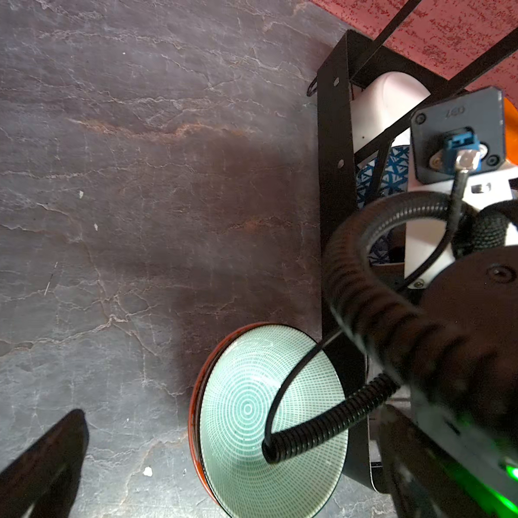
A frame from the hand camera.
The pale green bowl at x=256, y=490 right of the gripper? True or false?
true
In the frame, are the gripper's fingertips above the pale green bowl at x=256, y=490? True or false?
true
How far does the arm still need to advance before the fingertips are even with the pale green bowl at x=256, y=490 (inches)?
1.8in
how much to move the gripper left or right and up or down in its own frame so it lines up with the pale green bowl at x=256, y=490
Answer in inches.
0.7in right / 5.0in down
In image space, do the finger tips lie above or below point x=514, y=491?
above
